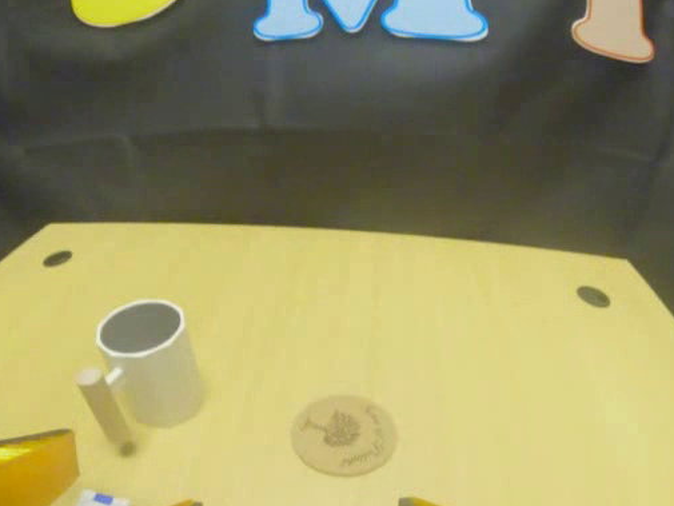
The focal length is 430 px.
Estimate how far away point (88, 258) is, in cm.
63.5
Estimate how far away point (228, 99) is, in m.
0.609
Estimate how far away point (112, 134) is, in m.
0.683
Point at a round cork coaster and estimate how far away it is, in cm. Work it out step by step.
Pixel: (345, 427)
Opposite edges: (291, 435), (395, 435)
Size in the image = 395 - 291 = 104 px
Actual size ≈ 8.9 cm
Depth = focal length * actual size / size in the image = 430 * 8.9 / 104 = 36.8 cm
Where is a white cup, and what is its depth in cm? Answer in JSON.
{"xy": [143, 330], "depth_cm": 36.3}
